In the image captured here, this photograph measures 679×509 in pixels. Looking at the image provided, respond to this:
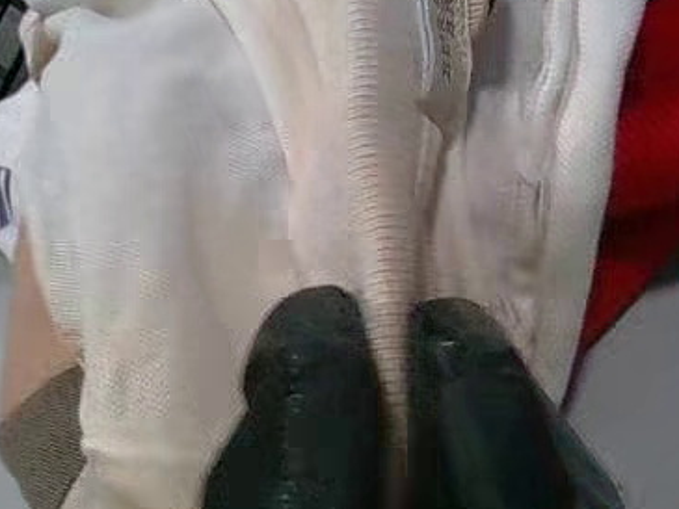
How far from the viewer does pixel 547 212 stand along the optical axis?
0.120 meters

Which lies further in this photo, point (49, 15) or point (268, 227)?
point (49, 15)

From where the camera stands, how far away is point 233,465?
0.069 m

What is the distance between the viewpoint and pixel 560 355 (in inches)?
4.83

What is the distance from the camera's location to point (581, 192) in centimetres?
11.8

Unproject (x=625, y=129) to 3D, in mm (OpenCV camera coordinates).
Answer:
(44, -19, 118)

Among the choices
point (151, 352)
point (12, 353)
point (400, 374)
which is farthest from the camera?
point (12, 353)

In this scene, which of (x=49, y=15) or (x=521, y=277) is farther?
(x=49, y=15)

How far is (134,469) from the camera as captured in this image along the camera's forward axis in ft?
0.379

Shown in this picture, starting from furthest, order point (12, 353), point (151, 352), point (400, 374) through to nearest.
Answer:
1. point (12, 353)
2. point (151, 352)
3. point (400, 374)

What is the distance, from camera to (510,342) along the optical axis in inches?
3.34

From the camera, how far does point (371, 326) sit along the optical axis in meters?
0.091

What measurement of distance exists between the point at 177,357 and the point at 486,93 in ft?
0.212

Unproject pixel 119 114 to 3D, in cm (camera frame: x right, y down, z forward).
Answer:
(-4.1, -2.6, 14.1)

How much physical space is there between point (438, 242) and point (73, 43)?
0.099m

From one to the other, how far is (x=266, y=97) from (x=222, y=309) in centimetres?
3.9

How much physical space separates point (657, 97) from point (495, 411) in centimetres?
6.6

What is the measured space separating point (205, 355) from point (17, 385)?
2.60 inches

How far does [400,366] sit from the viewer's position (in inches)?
3.52

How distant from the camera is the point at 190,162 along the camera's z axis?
0.132 m

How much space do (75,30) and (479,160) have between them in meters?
0.102

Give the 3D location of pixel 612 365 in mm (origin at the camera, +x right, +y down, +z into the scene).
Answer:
(44, 18, 123)
